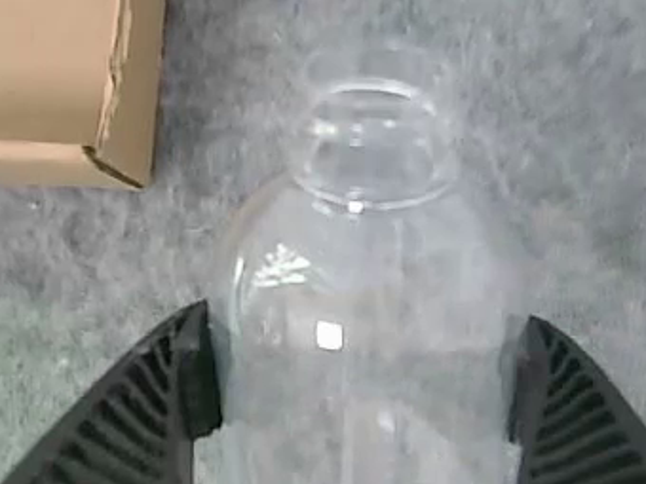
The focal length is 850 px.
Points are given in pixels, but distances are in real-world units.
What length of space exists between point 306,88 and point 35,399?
12.4cm

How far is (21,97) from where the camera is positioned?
27.6 centimetres

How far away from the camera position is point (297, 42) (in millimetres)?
273

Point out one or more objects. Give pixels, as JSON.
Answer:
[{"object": "clear bottle", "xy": [365, 297]}]

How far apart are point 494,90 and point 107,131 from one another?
122 millimetres

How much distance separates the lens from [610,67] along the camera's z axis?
0.267 metres

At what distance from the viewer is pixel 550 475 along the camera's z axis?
0.100m

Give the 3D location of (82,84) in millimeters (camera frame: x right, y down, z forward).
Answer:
(-76, -50, 276)

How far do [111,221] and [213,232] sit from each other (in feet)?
0.104

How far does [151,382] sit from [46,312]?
16.0 centimetres

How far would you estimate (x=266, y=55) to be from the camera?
0.273 metres

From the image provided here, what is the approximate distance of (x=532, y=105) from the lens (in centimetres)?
26.6

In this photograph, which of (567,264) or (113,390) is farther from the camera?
(567,264)

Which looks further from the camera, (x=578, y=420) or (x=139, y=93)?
(x=139, y=93)

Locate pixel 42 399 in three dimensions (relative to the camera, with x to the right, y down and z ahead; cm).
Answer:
(-8.2, 4.6, 26.1)

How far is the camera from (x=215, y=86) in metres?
0.273

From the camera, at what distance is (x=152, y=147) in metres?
0.269
